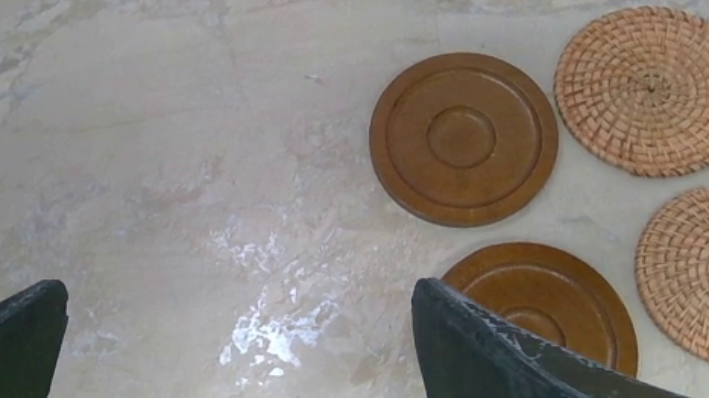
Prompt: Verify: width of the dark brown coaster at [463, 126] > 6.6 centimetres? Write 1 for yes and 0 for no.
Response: 1

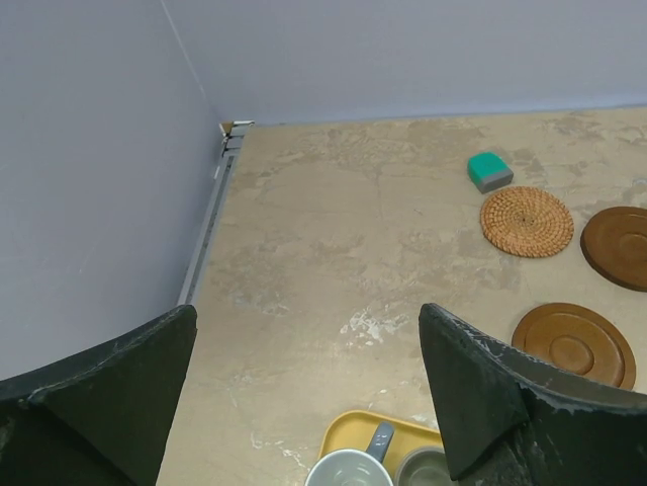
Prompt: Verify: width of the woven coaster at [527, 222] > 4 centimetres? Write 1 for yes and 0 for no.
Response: 1

